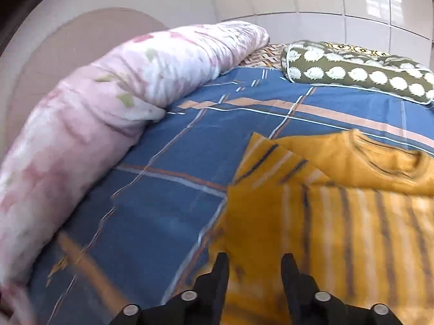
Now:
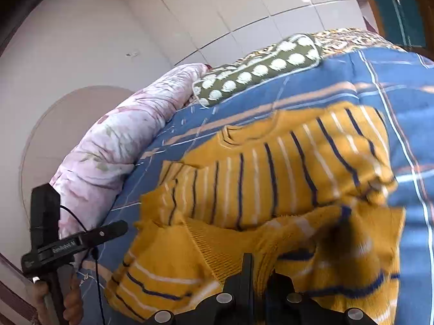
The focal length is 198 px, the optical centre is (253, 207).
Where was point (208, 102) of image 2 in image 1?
[300, 76]
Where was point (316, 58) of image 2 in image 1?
[429, 99]
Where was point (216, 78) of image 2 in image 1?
[324, 55]
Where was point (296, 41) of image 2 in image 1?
[423, 73]
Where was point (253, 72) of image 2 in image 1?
[370, 75]
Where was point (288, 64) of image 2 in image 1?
[407, 89]
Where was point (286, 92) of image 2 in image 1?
[412, 124]
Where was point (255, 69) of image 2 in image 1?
[374, 73]
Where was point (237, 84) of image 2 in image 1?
[346, 76]
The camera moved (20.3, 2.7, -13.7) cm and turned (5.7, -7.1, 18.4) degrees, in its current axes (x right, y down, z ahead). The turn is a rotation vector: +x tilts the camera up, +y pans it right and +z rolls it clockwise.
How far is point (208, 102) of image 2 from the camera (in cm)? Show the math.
Same point in image 1: (300, 76)
Lens distortion: too large to triangulate
Depth ≈ 54.0 cm
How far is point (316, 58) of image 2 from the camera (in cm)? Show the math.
Same point in image 1: (429, 99)
Lens distortion: too large to triangulate
Depth ≈ 39.9 cm
